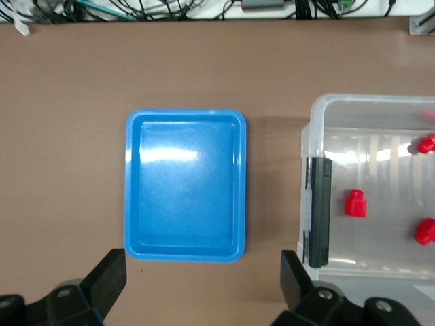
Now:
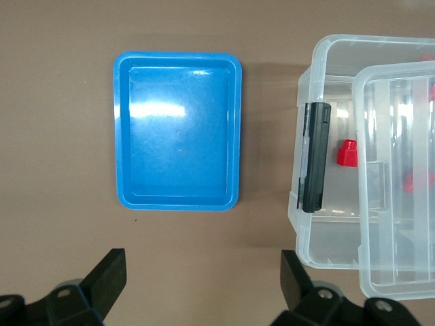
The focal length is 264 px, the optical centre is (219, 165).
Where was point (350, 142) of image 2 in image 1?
[357, 192]
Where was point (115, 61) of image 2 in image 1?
[129, 117]
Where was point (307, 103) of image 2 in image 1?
[308, 157]
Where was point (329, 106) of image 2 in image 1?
[329, 160]
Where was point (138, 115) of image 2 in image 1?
[148, 166]
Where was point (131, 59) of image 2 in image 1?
[143, 115]
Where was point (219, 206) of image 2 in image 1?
[225, 258]
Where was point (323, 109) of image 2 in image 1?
[323, 163]
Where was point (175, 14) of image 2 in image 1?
[185, 76]
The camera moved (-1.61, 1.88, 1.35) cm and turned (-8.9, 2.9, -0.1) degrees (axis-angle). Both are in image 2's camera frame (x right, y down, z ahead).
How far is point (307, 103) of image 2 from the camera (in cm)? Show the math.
Match in image 1: (308, 157)
Lens distortion: small
Corrected for the turn = (308, 157) rotated by (8.9, -2.9, 0.1) degrees = (295, 116)
Shift in y = 116 - 103 = 13 px
Pixels from centre = 116 - 165 = -49 px
Depth = (focal length × move down - pixels from centre × move ahead) / shift = (264 × 1.88 - (-49) × 1.35) / 13 = (496.32 - (-66.15)) / 13 = 562.47 / 13 = 43.3 cm
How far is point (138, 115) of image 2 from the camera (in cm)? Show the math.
Match in image 1: (148, 166)
Lens distortion: small
Corrected for the turn = (148, 166) rotated by (8.9, -2.9, 0.1) degrees = (133, 124)
Shift in y = 124 - 115 = 9 px, too small to triangulate
Depth ≈ 57.5 cm
